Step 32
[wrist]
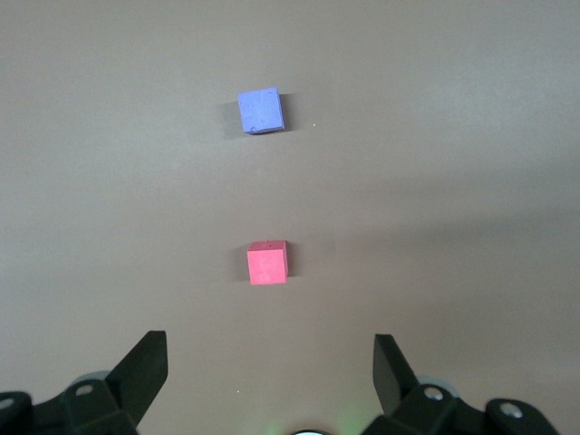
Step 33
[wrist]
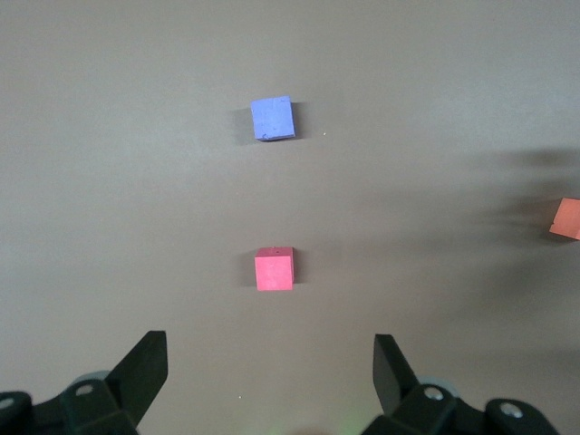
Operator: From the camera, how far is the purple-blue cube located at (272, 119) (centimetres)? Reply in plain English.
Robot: About 54.2 cm.
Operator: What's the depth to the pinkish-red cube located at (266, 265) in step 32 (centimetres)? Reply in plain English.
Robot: Looks like 58.4 cm.
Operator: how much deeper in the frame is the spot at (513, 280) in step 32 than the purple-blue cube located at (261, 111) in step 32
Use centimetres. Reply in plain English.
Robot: Roughly 9.6 cm farther from the camera.
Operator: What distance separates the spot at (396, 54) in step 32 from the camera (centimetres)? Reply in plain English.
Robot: That's 56.7 cm.
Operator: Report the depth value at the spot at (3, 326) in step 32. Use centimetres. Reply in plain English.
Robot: I'd say 68.6 cm.
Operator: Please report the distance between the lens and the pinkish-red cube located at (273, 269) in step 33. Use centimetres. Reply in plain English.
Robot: Looks like 58.6 cm.
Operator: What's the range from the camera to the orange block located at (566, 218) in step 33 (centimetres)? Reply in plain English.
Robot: The orange block located at (566, 218) in step 33 sits about 58.5 cm away.
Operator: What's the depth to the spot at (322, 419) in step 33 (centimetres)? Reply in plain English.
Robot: Roughly 69.6 cm.
